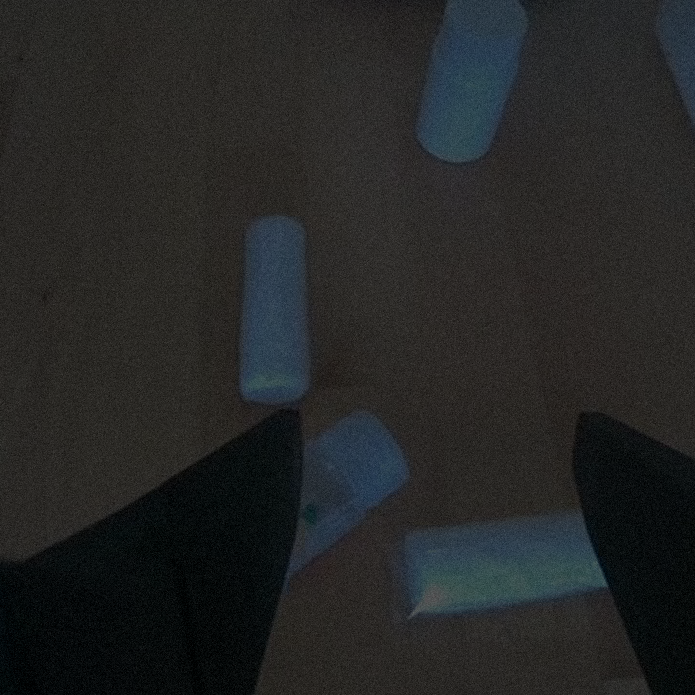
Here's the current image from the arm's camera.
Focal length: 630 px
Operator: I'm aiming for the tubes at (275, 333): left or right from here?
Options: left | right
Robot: left
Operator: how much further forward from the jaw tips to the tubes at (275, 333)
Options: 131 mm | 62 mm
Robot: 131 mm
